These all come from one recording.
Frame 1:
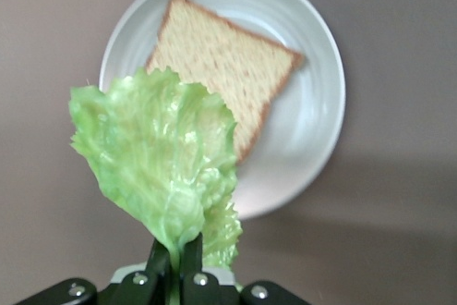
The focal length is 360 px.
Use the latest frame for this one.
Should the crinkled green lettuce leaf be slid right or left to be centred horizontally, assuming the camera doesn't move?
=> right
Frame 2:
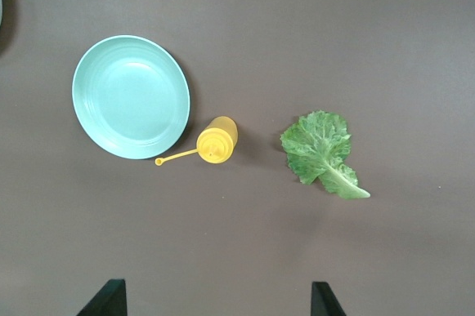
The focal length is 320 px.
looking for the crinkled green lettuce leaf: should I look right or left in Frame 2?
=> right
